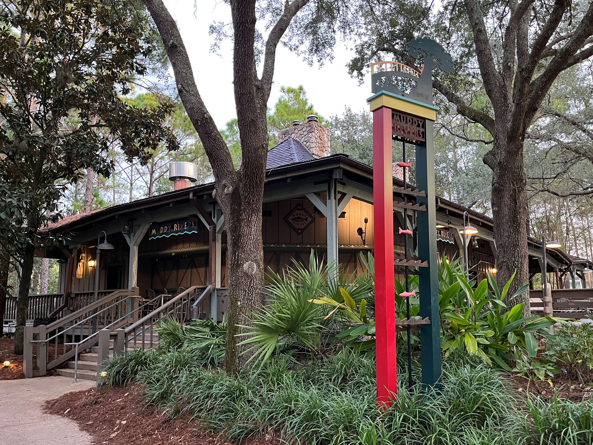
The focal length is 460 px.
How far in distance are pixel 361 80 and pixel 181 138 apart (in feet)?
60.4

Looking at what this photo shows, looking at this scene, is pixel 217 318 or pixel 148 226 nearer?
pixel 217 318

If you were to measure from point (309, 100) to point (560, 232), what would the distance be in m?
23.6

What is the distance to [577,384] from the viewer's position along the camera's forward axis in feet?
14.3

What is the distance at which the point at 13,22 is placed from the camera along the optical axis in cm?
1056

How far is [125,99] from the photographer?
1570 cm

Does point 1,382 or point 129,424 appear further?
point 1,382

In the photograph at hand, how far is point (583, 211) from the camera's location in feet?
110

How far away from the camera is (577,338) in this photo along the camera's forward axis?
4.98 meters

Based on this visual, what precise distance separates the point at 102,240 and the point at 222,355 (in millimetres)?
11432

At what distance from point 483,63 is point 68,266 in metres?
14.9

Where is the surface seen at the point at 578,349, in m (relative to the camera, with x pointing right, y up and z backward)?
(2.82, -1.28, -4.64)

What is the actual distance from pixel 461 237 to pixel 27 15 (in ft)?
43.9

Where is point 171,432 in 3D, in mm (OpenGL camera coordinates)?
(-1304, -2184, -4820)

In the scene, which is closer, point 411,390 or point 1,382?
point 411,390

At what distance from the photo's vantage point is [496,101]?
8.19 metres

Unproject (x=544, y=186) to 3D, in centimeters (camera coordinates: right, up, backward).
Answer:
(1209, 177, -2253)

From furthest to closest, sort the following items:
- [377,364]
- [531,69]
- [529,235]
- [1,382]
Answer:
[529,235] → [1,382] → [531,69] → [377,364]

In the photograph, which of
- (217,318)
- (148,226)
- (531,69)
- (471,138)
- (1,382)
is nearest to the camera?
(531,69)

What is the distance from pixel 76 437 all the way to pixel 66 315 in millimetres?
7567

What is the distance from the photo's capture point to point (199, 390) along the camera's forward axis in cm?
513

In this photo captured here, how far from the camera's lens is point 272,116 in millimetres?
31755

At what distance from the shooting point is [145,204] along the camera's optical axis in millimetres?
12567
